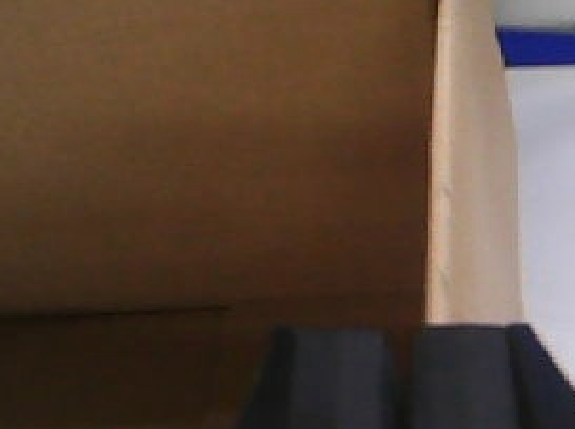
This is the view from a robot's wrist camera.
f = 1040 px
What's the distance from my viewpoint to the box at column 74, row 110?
~47 centimeters
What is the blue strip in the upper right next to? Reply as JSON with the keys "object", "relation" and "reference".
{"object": "blue strip", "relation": "next to", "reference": "white surface"}
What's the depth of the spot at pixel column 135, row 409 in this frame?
~53 centimeters
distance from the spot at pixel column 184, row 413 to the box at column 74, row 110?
~16 centimeters
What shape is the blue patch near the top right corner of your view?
A straight, narrow band
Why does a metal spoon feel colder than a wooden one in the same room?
Metal conducts heat away from your hand faster than wood does.
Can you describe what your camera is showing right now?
Most of the view is the brown, shadowy inside of what looks like a cardboard box, with a lighter edge running down its right side. Beyond that edge is a pale surface with a strip of blue near the top. The dark tips of my gripper show at the bottom of the picture.
